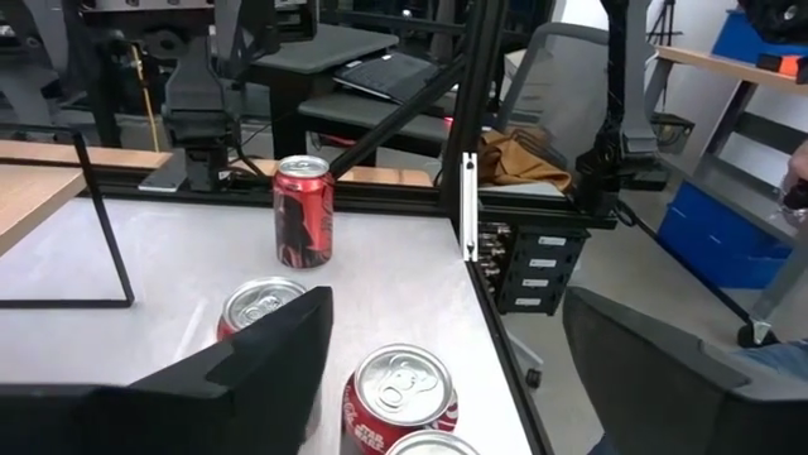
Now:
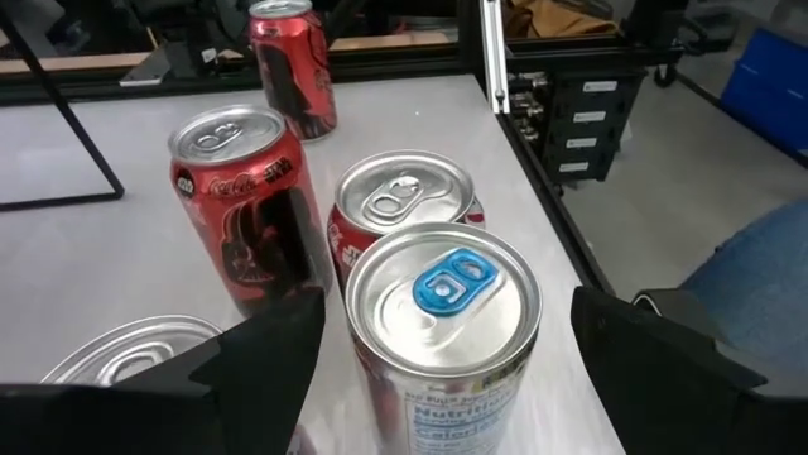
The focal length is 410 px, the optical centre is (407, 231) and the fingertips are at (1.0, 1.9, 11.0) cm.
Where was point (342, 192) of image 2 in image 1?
[359, 375]
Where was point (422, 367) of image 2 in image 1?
out of view
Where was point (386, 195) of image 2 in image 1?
[392, 385]
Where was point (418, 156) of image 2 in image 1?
[415, 348]
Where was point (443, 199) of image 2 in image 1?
[431, 392]
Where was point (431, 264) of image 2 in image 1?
out of view
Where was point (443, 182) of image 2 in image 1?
[431, 376]
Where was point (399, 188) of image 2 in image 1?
[401, 380]
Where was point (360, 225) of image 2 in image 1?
[372, 410]
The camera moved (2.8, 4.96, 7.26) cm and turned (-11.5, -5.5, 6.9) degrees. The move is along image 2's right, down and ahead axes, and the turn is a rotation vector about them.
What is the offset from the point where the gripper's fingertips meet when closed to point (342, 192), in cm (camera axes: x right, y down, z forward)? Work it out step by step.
Match in image 1: (359, 375)
Lens distortion: small
Without the rotation = (359, 375) rotated by (11.5, 5.5, -6.9) degrees = (412, 289)
Parallax in y = 289 − 192 = 97 px
Pixels from centre = 289 − 231 = 58 px
Depth = (focal length × move down − pixels from centre × move ahead) / parallax = (410 × 4.96 − 58 × 7.26) / 97 = (2033.6 − 421.08) / 97 = 1612.52 / 97 = 16.6 cm
Right of the camera = (x − centre x) × depth / focal length = (342 − 407) × 16.6 / 410 = -2.6 cm
Down from the camera = (y − centre y) × depth / focal length = (192 − 231) × 16.6 / 410 = -1.6 cm
Offset = (right, down, depth) − fingertips = (-2.6, -1.6, 16.6) − (1.0, 1.9, 11.0) = (-3.6, -3.5, 5.6) cm
If I closed now, would that point be between the fingertips? no
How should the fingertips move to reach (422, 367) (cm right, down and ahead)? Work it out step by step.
Match in image 1: out of view, so can't triangulate
Estimated depth ≈ 9.4 cm
Right of the camera = (x − centre x) × depth / focal length = (422 − 407) × 9.4 / 410 = 0.3 cm
Down from the camera = (y − centre y) × depth / focal length = (367 − 231) × 9.4 / 410 = 3.1 cm
Offset = (right, down, depth) − fingertips = (0.3, 3.1, 9.4) − (1.0, 1.9, 11.0) = (-0.7, 1.2, -1.6) cm
If I closed now, would that point be between the fingertips? yes
